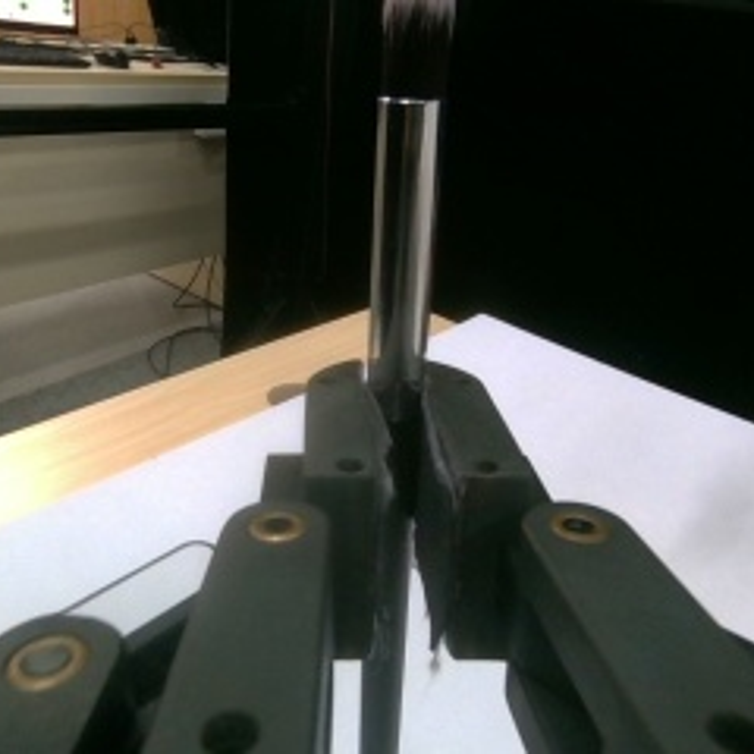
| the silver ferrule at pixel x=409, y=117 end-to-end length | 0.042 m. |
